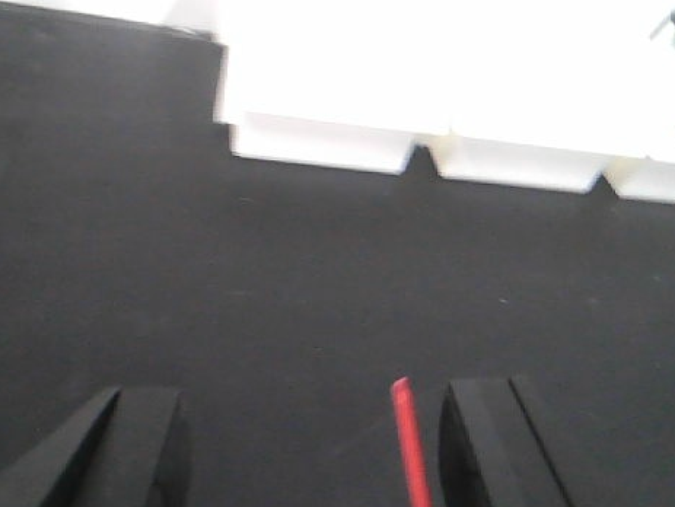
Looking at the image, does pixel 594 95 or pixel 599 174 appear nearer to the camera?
pixel 594 95

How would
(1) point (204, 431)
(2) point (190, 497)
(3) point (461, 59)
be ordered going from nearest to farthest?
(2) point (190, 497), (1) point (204, 431), (3) point (461, 59)

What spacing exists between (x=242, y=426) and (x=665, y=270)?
0.359 meters

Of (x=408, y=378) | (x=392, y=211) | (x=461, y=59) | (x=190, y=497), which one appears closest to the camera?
(x=190, y=497)

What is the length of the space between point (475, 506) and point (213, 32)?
2.128 ft

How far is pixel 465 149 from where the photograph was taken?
0.549 metres

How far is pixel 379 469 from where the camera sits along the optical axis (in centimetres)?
36.1

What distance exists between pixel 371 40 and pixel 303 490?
0.435m

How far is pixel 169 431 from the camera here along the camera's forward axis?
0.099 meters

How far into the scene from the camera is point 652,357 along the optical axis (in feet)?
1.552

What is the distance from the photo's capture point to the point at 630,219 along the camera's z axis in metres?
0.600

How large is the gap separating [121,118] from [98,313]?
0.687 ft

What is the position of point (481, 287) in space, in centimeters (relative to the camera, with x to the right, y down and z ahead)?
(9.8, 2.3, 48.9)

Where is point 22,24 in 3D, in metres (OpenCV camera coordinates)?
(-0.281, -0.205, 0.637)

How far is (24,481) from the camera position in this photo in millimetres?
84

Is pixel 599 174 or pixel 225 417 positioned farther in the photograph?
pixel 599 174

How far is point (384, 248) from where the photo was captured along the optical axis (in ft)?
1.635

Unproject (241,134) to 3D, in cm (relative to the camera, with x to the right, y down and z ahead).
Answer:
(-6.8, -8.5, 51.1)

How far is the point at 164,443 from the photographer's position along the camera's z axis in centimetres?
9.6

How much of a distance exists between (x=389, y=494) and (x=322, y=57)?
0.420m

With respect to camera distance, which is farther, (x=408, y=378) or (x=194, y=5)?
(x=194, y=5)

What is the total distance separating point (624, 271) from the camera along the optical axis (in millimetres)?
541
